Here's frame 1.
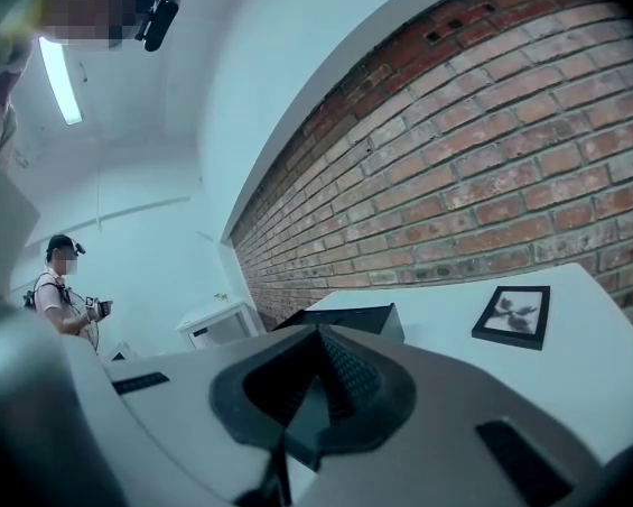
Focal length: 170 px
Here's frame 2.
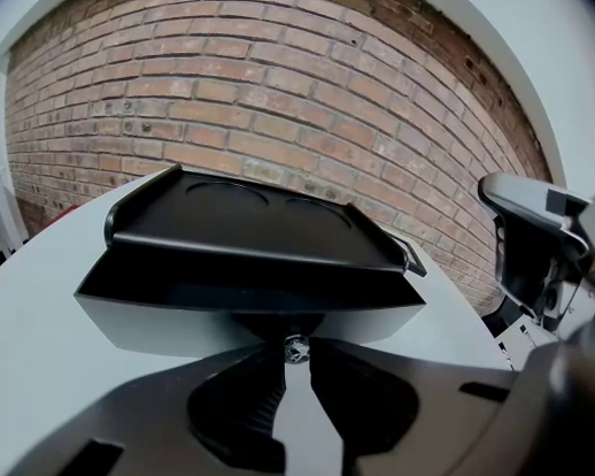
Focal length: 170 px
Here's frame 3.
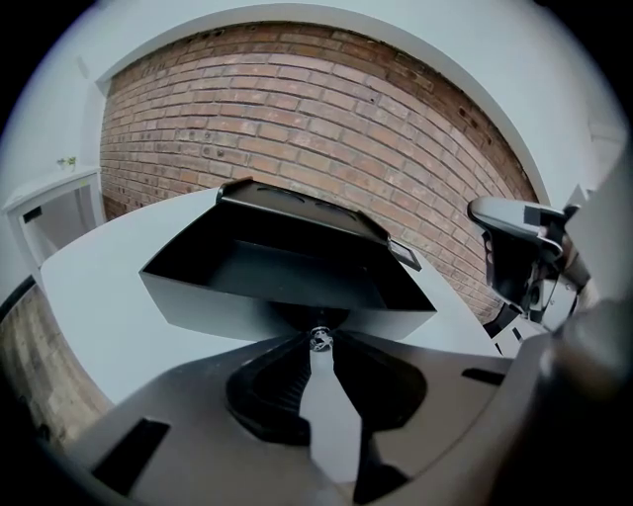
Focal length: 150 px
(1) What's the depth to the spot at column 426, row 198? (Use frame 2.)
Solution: The spot at column 426, row 198 sits 18.9 in from the camera.
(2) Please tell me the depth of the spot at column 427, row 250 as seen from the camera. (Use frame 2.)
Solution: The range from the camera to the spot at column 427, row 250 is 22.9 in.
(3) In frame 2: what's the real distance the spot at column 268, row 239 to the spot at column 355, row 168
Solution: distance from the spot at column 268, row 239 to the spot at column 355, row 168 is roughly 15.9 in
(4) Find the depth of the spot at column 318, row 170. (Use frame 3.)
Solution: Looking through the camera, the spot at column 318, row 170 is about 18.7 in away.
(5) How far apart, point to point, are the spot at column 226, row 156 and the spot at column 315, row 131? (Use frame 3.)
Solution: In the real scene, the spot at column 226, row 156 and the spot at column 315, row 131 are separated by 13.7 in, point to point.
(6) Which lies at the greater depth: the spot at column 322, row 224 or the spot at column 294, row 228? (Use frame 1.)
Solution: Between the spot at column 322, row 224 and the spot at column 294, row 228, the more distant from the lens is the spot at column 294, row 228.
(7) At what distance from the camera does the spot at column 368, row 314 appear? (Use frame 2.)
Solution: The spot at column 368, row 314 lies at roughly 4.6 in from the camera.
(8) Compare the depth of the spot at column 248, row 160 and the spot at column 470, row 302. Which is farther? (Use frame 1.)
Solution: Checking the spot at column 248, row 160 against the spot at column 470, row 302, the farther from the camera turns out to be the spot at column 248, row 160.
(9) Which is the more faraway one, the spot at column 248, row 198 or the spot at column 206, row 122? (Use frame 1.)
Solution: Of the spot at column 248, row 198 and the spot at column 206, row 122, the more distant from the viewpoint is the spot at column 206, row 122.
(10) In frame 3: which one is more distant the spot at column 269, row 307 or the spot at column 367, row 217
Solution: Seen from the camera, of the spot at column 269, row 307 and the spot at column 367, row 217 the further one is the spot at column 367, row 217.
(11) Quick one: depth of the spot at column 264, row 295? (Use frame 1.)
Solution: From the lens, the spot at column 264, row 295 is about 60.9 in away.
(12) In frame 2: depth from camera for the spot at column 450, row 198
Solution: The scene depth at the spot at column 450, row 198 is 18.8 in.
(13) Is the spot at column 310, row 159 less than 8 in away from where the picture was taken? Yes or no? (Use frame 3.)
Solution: no
